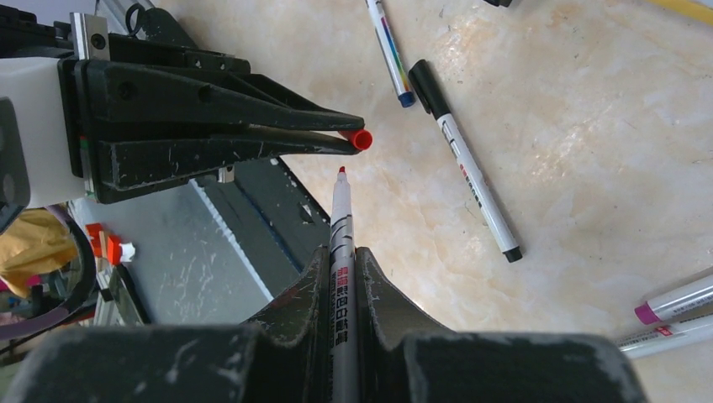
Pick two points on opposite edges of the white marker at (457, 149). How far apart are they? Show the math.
True span ≈ 13.9 cm
Edge pixels: (415, 65), (513, 261)
Span in pixels = √((513 − 415)² + (261 − 65)²) = 219 px
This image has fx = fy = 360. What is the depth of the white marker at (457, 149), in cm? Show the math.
Depth = focal length × true span ÷ span in pixels = 360 × 13.9 ÷ 219 = 22.8 cm
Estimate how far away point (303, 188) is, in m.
0.34
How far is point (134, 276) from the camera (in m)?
0.63
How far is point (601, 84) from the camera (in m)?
0.18
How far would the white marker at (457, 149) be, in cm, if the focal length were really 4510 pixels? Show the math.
Depth = focal length × true span ÷ span in pixels = 4510 × 13.9 ÷ 219 = 286.3 cm
